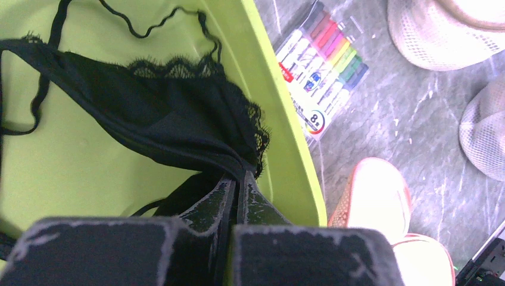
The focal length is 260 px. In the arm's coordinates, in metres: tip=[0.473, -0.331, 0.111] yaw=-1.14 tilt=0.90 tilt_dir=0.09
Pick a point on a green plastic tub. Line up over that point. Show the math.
Green plastic tub: pixel (289, 155)
Spot straight below the gripper: (204, 157)
Error right in the picture: about 0.053 m
Error up in the picture: about 0.007 m
Picture right, in the arm's axes = (cos(yaw), sin(yaw)) = (cos(-1.14), sin(-1.14)) = (0.418, -0.909)
Picture up, in the arm's axes = (-sin(yaw), cos(yaw)) = (0.909, 0.418)
Move = error right * picture right + error up * picture up = 0.053 * (0.418, -0.909) + 0.007 * (0.909, 0.418) = (0.029, -0.045) m
New position = tip + move = (0.473, -0.331) + (0.029, -0.045) = (0.502, -0.376) m
Length of the move = sqrt(0.029^2 + (-0.045)^2) = 0.054 m
Lined up to begin with (within 0.02 m)? 0.054 >= 0.02, so no
